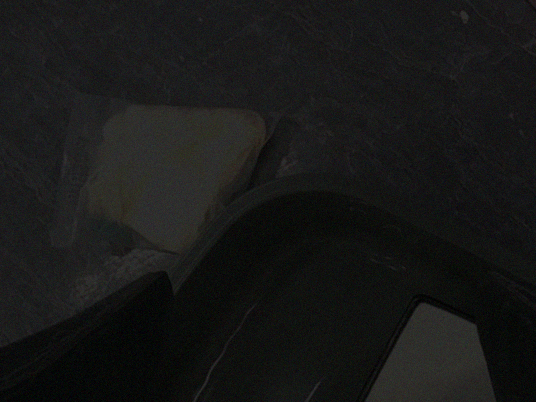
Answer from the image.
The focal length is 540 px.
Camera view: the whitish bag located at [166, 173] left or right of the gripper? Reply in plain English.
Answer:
Easy: left.
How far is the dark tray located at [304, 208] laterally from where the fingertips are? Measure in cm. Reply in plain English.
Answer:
It's 0.9 centimetres left.
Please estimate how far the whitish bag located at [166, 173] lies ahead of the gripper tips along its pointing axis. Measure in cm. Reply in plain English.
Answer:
Something like 12.3 centimetres.
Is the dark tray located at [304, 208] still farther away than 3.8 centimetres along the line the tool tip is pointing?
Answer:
yep
